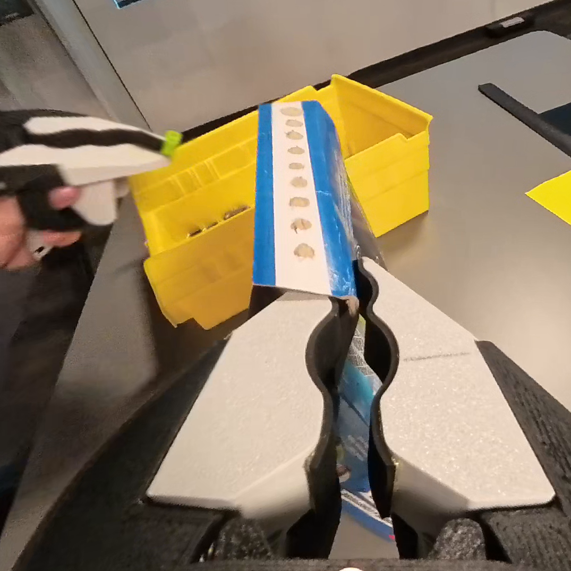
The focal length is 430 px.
> I need to know: is the point at 59,78 nearer the camera than the point at 361,169 is? (Y/N)
N
> what is distance between the point at 22,64 and the point at 171,241
2.482 meters
> Quick one: depth of the point at 491,347?
0.088 meters
> What's the camera's distance to the point at 5,76?
2.375 meters
> Give the depth of the point at 473,225 relative to the camera.
0.404 meters
